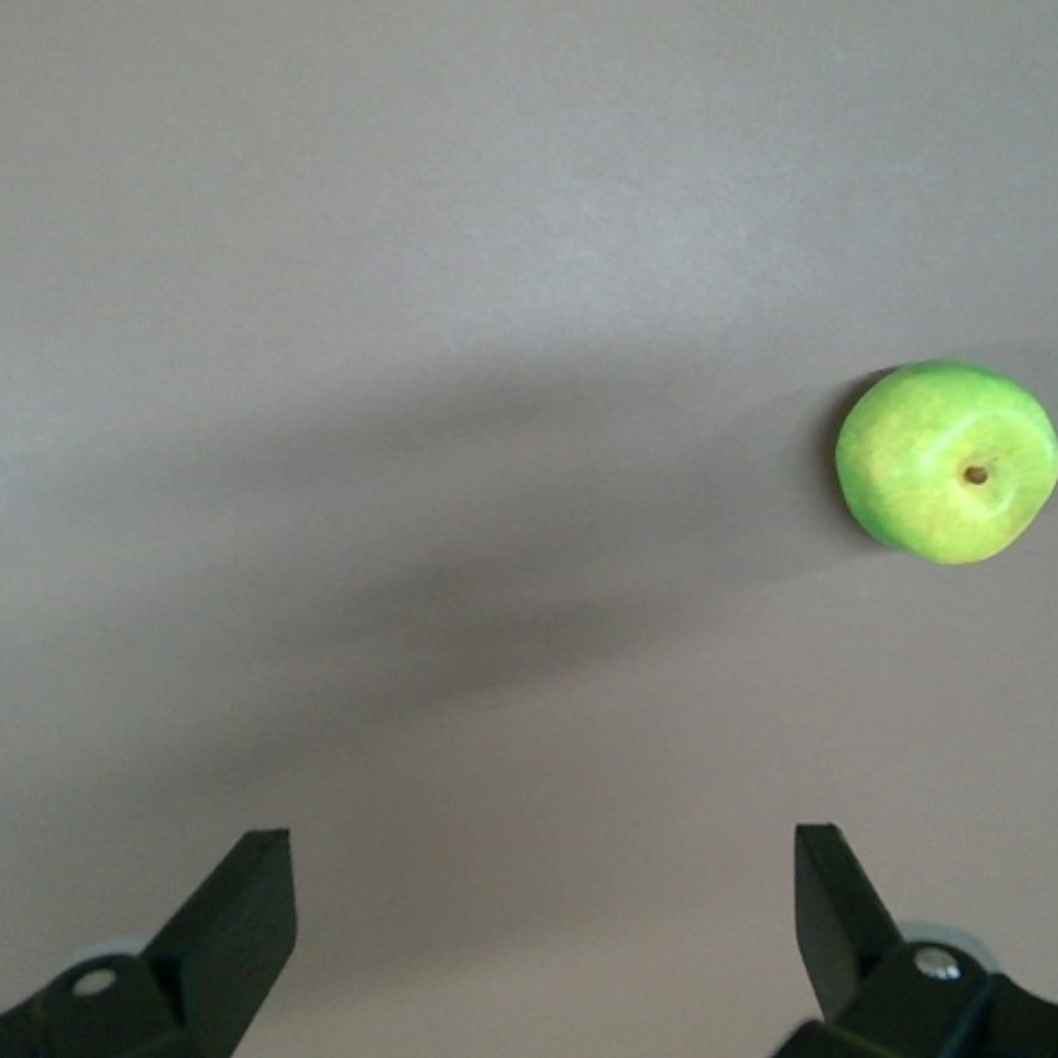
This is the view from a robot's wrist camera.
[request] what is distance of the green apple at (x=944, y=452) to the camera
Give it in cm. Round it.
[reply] 32
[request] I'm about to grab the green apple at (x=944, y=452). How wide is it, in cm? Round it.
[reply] 8
